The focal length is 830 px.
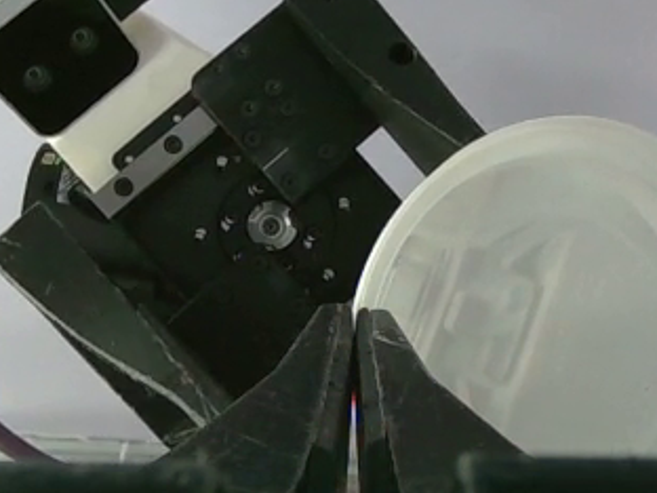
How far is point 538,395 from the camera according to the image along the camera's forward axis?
0.172 meters

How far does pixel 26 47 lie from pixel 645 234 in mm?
181

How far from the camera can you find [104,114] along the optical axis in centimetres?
26.7

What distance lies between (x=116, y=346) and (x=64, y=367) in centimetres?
62.3

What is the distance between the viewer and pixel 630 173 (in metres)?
0.165

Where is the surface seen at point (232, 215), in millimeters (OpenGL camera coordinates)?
(-31, 10, -272)

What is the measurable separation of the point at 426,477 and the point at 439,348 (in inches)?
3.76

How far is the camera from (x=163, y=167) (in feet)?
0.863

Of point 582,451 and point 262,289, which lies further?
point 262,289

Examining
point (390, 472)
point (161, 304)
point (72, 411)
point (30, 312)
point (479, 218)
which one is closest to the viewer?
point (390, 472)

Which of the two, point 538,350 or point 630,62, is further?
point 630,62

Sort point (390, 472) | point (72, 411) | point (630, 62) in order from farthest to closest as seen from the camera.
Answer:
point (72, 411), point (630, 62), point (390, 472)

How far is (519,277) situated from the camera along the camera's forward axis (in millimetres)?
172

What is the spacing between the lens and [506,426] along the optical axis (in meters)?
0.169

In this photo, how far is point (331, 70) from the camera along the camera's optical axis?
0.260 meters

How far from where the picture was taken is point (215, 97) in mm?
258

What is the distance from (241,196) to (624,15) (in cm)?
47.3

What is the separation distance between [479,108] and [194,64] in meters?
0.443

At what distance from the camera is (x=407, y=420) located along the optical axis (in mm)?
90

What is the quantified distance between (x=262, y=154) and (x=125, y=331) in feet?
0.236

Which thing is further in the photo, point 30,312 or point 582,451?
point 30,312

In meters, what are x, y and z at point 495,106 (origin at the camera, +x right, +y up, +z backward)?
(0.138, 0.116, -0.676)

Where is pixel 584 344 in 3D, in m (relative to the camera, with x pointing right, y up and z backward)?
(0.055, -0.021, -0.175)
